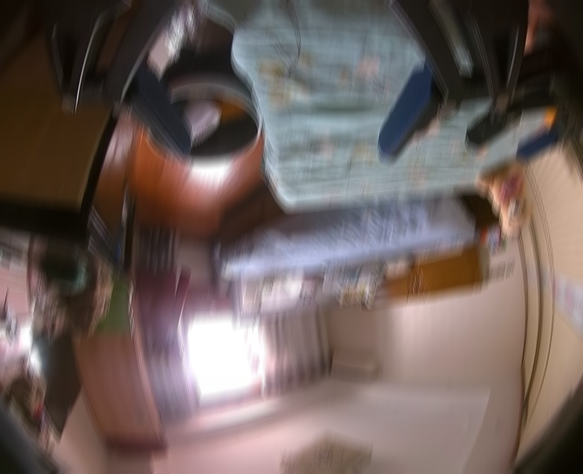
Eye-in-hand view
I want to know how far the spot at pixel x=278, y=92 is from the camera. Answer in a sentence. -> It's 0.8 feet away.
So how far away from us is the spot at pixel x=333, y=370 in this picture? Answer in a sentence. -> The camera is 10.5 feet from the spot at pixel x=333, y=370.
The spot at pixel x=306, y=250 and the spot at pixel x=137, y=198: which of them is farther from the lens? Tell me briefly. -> Looks like the spot at pixel x=137, y=198.
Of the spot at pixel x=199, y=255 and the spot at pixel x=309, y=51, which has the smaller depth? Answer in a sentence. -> The spot at pixel x=309, y=51 is in front.
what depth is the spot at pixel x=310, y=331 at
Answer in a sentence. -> I'd estimate 10.8 feet.
